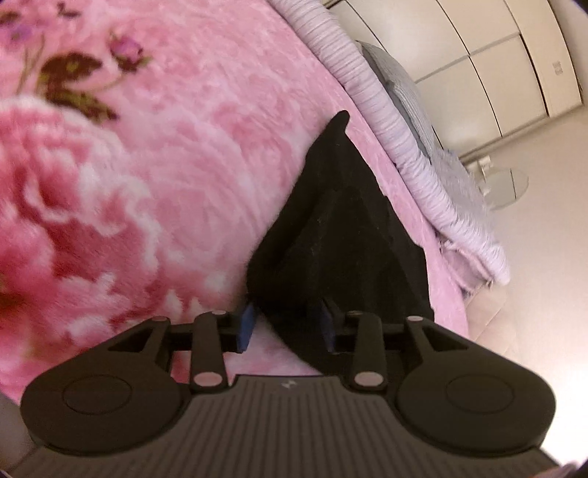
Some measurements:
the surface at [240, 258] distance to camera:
17 centimeters.
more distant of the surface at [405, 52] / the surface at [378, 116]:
The surface at [405, 52].
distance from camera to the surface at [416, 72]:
175 centimeters.
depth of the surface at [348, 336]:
9 centimeters.
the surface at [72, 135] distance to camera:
10 centimeters.
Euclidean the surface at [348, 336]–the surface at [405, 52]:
232 centimeters.
